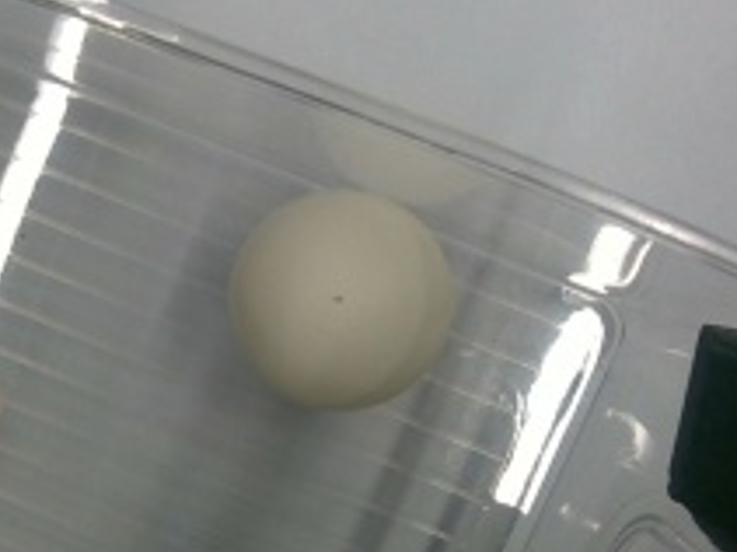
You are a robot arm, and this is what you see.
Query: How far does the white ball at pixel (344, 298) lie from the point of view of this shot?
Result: 13.4 centimetres
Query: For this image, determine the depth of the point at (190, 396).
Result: 17.1 centimetres
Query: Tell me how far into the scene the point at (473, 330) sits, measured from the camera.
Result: 17.5 centimetres
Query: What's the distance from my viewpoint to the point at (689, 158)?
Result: 17.7 centimetres
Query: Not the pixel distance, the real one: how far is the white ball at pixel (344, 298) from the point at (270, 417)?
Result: 5.2 centimetres
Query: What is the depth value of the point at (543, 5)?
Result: 17.2 centimetres
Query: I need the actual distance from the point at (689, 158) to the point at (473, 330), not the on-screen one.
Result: 5.8 centimetres
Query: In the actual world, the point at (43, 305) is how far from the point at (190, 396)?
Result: 4.0 centimetres
